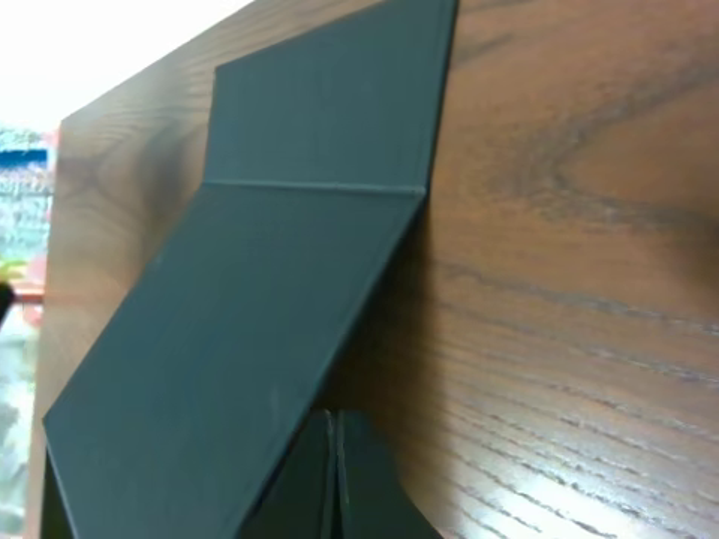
[INFO] point (165, 331) camera range (inches): 9.4
[INFO] camera range to point (385, 393) (inches): 7.2
[INFO] 3D dist point (531, 337) to point (107, 204) (inches): 19.9
